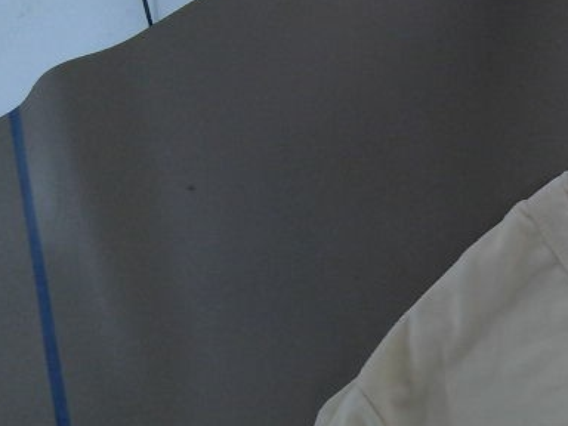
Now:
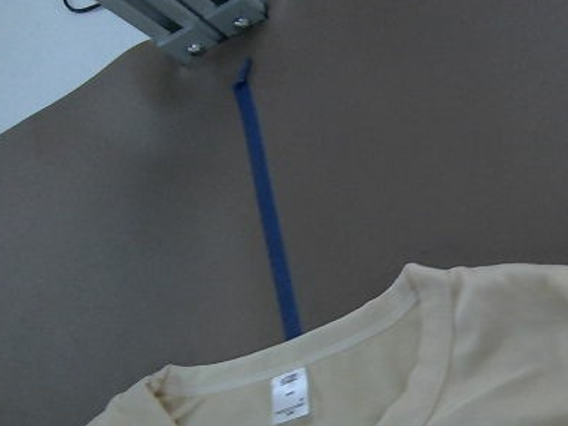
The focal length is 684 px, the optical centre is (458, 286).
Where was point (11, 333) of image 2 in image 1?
[324, 168]
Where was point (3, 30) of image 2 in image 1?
out of view
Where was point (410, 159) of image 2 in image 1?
out of view
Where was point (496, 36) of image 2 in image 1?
out of view
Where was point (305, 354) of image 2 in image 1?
out of view
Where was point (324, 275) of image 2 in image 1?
out of view
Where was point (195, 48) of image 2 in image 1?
out of view
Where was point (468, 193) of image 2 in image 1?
out of view
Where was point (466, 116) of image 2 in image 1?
out of view
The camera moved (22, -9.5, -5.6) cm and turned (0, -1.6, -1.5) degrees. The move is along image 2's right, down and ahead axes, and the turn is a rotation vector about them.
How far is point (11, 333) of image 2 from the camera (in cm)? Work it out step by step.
Same point in image 1: (324, 168)
Lens distortion: small
Without the rotation = (324, 168) rotated by (0, 1.6, 1.5) degrees = (347, 165)
Disparity in x = 347 − 11 = 336 px
Pixels from centre = 347 − 458 = -111 px
Depth = (focal length × move right − pixels from centre × move ahead) / disparity = (684 × 22 − (-111) × (-5.6)) / 336 = (15048 − 621.6) / 336 = 14426.4 / 336 = 42.9 cm
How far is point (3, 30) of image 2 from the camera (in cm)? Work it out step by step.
Same point in image 1: out of view, so can't triangulate
Estimated depth ≈ 65.1 cm
